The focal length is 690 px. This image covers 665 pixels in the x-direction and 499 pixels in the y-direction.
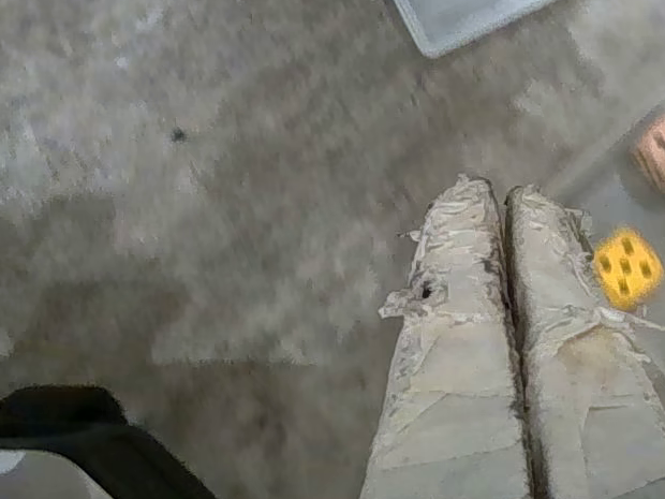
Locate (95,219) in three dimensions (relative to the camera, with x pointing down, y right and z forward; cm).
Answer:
(-2.7, -20.4, 64.9)

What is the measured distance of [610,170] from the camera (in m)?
0.556

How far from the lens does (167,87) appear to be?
0.644 m

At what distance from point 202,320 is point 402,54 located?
289 mm

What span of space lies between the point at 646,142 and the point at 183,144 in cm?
39.3

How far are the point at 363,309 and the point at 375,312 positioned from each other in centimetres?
1.1

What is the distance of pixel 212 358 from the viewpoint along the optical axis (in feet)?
2.023

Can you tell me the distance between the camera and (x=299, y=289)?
60.5 centimetres

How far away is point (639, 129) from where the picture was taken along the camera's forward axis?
552mm

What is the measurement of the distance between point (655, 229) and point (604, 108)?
0.364 feet

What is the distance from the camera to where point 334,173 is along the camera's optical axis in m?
0.606

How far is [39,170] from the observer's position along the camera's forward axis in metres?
0.664

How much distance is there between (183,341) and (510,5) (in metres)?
0.405

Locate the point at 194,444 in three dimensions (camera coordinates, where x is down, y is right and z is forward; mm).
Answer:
(166, -114, 614)

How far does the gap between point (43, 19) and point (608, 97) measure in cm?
51.2

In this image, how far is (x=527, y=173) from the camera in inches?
22.48

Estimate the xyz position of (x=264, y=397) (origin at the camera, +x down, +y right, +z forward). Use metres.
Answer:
(0.126, -0.055, 0.605)

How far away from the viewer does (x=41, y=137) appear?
2.184 ft
